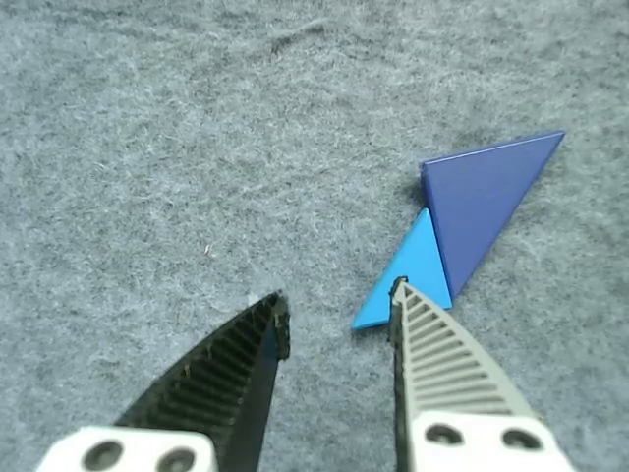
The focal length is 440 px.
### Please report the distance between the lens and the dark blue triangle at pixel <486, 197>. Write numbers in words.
Fifteen centimetres.

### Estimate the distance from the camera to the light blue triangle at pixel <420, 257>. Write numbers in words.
Fifteen centimetres.

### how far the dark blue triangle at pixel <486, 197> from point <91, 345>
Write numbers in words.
Fifteen centimetres.

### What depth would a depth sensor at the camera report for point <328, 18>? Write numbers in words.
Sixteen centimetres.

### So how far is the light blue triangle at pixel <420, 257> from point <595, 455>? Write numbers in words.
Nine centimetres.

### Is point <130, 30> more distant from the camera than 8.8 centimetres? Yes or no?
Yes.

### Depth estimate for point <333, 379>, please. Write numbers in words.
Sixteen centimetres.

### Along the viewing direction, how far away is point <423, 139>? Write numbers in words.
Sixteen centimetres.

